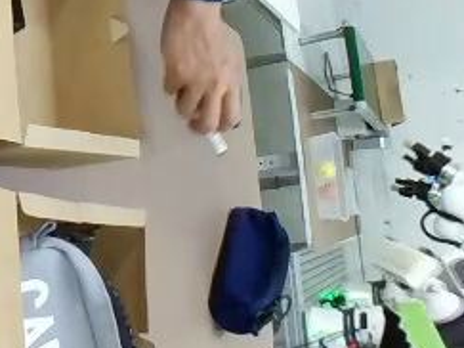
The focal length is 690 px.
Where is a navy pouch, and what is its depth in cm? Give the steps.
Position in the image: (254, 255)
Edge pixels: (217, 263), (284, 280)
Span in pixels = sqrt((284 - 217)^2 + (280 - 263)^2) = 69 px
Real span: about 10.6 cm
Depth = focal length * real span / span in pixels = 690 * 10.6 / 69 = 106.0 cm
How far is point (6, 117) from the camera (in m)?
0.436
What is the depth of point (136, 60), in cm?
83.5
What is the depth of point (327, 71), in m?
2.538
